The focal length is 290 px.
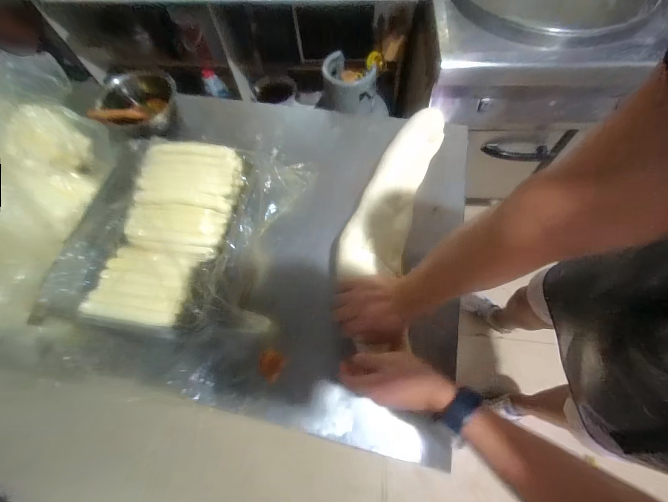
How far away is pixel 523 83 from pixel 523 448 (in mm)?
930

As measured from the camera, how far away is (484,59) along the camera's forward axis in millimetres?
800

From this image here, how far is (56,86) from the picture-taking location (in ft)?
2.212

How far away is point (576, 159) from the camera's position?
0.217 metres

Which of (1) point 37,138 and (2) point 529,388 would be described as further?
(2) point 529,388

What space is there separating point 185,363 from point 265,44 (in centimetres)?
136.7

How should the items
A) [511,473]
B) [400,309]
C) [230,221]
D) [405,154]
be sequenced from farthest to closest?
[405,154] > [230,221] > [400,309] > [511,473]

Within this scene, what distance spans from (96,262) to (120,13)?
1405 mm

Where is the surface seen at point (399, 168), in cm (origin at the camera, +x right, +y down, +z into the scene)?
(13.8, -17.3, 61.6)

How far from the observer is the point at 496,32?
0.871 metres

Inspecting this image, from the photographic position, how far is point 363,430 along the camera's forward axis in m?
0.473

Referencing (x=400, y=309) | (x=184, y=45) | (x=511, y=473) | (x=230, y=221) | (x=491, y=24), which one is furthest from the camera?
(x=184, y=45)

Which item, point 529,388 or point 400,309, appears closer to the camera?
point 400,309

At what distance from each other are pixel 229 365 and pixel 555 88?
3.643ft

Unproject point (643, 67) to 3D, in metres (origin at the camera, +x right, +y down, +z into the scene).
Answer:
(0.808, -0.478, 0.763)

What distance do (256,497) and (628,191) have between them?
54.60 inches

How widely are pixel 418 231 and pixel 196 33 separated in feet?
4.658

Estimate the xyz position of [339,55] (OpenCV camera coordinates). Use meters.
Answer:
(0.020, -0.682, 1.023)

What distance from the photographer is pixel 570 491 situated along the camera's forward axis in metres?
0.276

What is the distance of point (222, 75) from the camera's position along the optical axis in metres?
1.483

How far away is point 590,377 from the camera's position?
50.8 cm

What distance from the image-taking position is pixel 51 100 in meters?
0.659
